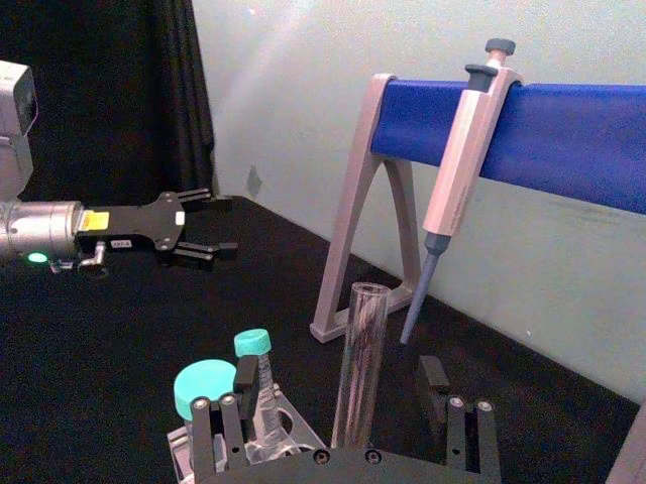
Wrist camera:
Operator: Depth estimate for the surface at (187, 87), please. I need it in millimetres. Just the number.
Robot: 946
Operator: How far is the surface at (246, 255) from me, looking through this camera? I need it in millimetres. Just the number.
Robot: 643
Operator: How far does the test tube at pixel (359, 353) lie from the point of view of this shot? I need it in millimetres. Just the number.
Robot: 178
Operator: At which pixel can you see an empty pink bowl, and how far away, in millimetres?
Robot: no empty pink bowl in view
